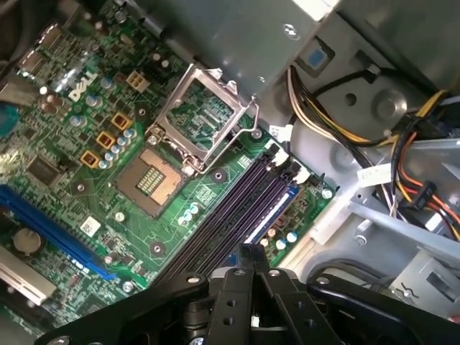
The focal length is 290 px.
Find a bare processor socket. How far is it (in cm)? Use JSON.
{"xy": [152, 181], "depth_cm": 21.8}
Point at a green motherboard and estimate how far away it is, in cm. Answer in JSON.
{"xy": [93, 180], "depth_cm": 21.7}
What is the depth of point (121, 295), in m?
0.225
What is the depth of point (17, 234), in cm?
21.3
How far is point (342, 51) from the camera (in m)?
0.223
